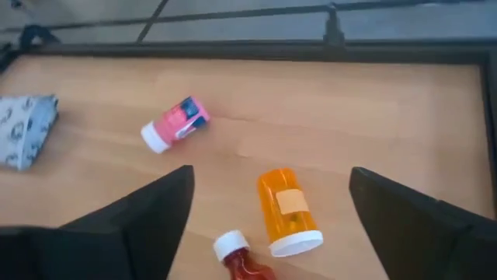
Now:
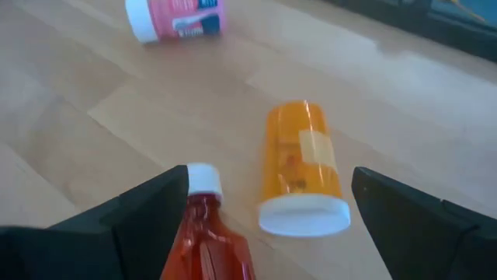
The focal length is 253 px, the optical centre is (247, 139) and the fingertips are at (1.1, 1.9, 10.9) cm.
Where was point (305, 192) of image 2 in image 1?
[294, 232]
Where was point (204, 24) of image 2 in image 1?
[195, 124]
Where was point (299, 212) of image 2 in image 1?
[294, 244]
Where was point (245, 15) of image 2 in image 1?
[219, 98]
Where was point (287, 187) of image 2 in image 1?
[282, 231]
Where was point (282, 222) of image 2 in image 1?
[285, 250]
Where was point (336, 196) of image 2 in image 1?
[312, 229]
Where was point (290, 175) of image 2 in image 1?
[282, 223]
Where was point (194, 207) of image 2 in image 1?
[235, 259]
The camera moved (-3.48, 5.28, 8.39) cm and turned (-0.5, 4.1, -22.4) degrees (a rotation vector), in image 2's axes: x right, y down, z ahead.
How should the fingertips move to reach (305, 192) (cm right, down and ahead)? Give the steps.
Match in image 1: (294, 232)
Lens distortion: small
With the camera's turn undone = (294, 232) rotated by (0.5, -4.1, 22.4) degrees = (238, 236)
Parallax in x = 238 - 305 = -67 px
Pixels from centre = 238 - 247 = -9 px
Depth = (focal length * move right - pixels from centre * move ahead) / parallax = (253 * (-3.48) - (-9) * 8.39) / (-67) = (-880.44 - (-75.51)) / (-67) = -804.93 / (-67) = 12.0 cm
Right of the camera = (x - centre x) * depth / focal length = (305 - 247) * 12.0 / 253 = 2.8 cm
Down from the camera = (y - centre y) * depth / focal length = (192 - 139) * 12.0 / 253 = 2.5 cm
Offset = (right, down, depth) - fingertips = (2.8, 2.5, 12.0) - (1.1, 1.9, 10.9) = (1.7, 0.6, 1.1) cm
Is that point where the fingertips would close? maybe
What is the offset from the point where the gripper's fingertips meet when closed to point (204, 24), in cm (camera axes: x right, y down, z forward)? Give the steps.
Match in image 1: (195, 124)
Lens distortion: small
With the camera's turn undone = (195, 124) rotated by (0.5, -4.1, 22.4) degrees = (187, 99)
Parallax in y = 99 - 24 = 75 px
Pixels from centre = 99 - 139 = -40 px
Depth = (focal length * move down - pixels from centre * move ahead) / parallax = (253 * 5.28 - (-40) * 8.39) / 75 = (1335.84 - (-335.6)) / 75 = 1671.44 / 75 = 22.3 cm
Right of the camera = (x - centre x) * depth / focal length = (204 - 247) * 22.3 / 253 = -3.8 cm
Down from the camera = (y - centre y) * depth / focal length = (24 - 139) * 22.3 / 253 = -10.1 cm
Offset = (right, down, depth) - fingertips = (-3.8, -10.1, 22.3) - (1.1, 1.9, 10.9) = (-4.9, -12.0, 11.4) cm
Is that point where the fingertips would close? no
